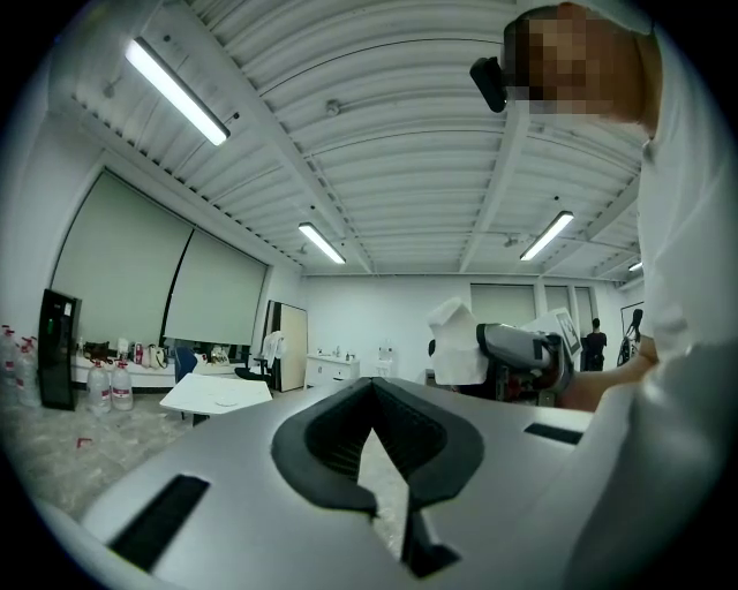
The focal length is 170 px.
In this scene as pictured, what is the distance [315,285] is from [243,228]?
2352 millimetres

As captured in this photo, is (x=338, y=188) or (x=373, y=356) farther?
(x=373, y=356)

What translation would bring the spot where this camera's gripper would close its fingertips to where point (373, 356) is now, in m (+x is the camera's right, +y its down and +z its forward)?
(0.067, 1.385, 3.732)

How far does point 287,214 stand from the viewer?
258.3cm

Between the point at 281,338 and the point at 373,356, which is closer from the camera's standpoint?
the point at 281,338

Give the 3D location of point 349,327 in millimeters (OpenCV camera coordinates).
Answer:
(-482, 830, 4175)

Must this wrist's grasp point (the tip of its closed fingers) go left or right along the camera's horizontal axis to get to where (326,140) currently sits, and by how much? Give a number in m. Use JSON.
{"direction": "left", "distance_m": 0.431}

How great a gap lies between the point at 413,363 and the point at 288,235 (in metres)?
3.747

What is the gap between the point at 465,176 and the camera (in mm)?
1604

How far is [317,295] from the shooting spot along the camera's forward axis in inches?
183.18

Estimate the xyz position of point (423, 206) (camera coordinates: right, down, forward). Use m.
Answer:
(0.749, -1.211, 2.210)

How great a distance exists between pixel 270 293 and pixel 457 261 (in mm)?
4365

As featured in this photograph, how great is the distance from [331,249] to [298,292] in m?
2.500

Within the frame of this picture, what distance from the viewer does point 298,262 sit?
4531mm

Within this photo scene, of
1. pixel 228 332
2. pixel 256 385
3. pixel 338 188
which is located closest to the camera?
pixel 256 385

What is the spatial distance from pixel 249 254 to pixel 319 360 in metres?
2.819

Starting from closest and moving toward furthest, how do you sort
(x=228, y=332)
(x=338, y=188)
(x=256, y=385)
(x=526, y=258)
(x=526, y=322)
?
(x=256, y=385)
(x=338, y=188)
(x=526, y=258)
(x=228, y=332)
(x=526, y=322)

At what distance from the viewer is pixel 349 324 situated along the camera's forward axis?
4200 mm

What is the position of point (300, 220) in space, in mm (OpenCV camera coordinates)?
(-1189, -1260, 2742)

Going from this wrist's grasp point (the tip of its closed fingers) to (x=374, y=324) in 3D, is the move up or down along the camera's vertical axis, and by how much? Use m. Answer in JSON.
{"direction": "down", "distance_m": 0.665}

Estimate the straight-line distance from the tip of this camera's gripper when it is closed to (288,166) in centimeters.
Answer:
205.9

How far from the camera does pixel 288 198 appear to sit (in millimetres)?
2207

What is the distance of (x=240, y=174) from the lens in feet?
5.568

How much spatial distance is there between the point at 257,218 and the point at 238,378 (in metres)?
3.159

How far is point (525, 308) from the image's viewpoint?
10.949 ft

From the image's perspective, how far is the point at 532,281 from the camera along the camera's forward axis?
3346mm
